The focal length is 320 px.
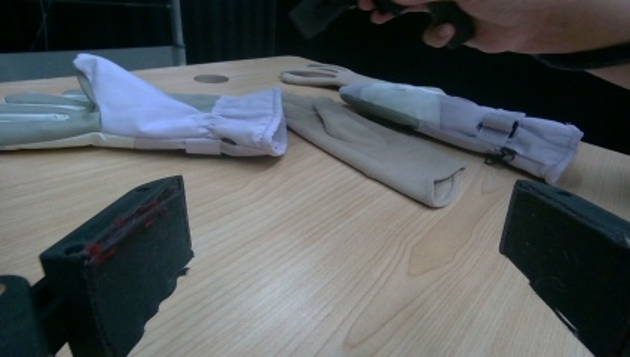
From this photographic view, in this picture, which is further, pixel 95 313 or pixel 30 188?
pixel 30 188

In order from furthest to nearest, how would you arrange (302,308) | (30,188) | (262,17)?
(262,17), (30,188), (302,308)

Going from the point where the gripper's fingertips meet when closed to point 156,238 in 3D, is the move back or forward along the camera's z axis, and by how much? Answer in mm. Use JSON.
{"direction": "back", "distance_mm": 39}

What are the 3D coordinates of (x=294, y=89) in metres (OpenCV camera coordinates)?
(-0.026, -0.126, 0.460)

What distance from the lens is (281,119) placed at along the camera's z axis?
263 millimetres

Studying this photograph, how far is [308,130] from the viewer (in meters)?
0.314

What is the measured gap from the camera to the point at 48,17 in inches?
33.34

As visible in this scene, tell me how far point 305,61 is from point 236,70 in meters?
0.168

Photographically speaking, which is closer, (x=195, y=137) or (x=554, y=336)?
(x=554, y=336)

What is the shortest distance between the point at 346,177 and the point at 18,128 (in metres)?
0.248

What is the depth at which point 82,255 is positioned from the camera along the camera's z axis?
54 mm

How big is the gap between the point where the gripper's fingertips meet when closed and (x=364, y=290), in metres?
0.074

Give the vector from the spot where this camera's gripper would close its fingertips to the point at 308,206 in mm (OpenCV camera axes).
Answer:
(-14, 13, 110)

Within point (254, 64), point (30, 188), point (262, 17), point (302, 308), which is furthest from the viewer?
point (262, 17)

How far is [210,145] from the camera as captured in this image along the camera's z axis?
252mm

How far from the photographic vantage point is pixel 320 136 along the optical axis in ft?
1.000

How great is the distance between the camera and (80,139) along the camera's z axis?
249mm

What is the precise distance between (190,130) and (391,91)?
21.9 centimetres

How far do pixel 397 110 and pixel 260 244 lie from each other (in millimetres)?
223

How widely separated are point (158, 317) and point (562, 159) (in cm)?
33.0

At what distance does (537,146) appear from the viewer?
0.289 m

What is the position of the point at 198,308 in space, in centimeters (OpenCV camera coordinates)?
(-5.2, 5.9, 14.6)

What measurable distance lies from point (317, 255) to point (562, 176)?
0.886 feet

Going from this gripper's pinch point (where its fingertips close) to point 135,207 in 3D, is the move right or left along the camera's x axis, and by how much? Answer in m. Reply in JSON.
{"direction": "left", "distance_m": 0.049}

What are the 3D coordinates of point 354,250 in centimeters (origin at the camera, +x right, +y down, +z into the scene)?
(2.4, 4.3, 18.9)

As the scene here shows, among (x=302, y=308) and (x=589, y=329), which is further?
(x=302, y=308)

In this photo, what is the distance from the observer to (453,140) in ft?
1.070
